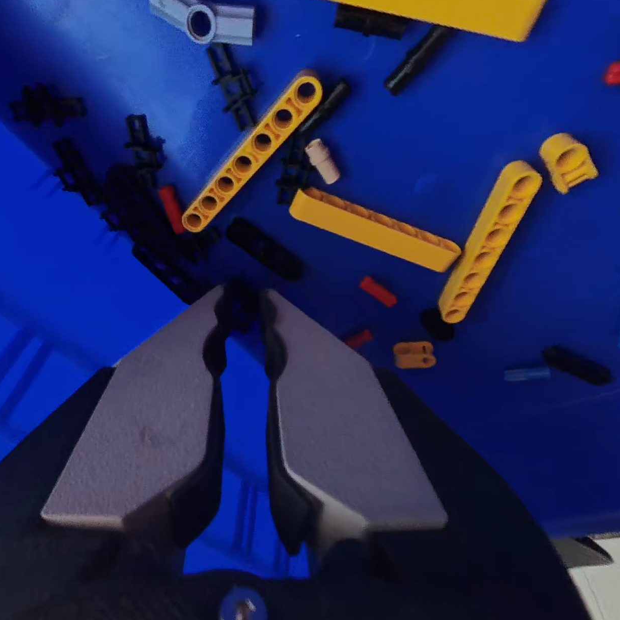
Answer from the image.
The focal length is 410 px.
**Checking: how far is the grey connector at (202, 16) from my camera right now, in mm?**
Approximately 98 millimetres

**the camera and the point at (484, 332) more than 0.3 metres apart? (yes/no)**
No

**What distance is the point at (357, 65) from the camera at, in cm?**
Approximately 10.8 centimetres

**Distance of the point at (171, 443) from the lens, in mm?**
Approximately 72 millimetres

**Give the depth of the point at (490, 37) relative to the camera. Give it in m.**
Approximately 0.106 metres

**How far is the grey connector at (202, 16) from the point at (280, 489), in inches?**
Approximately 4.2 inches

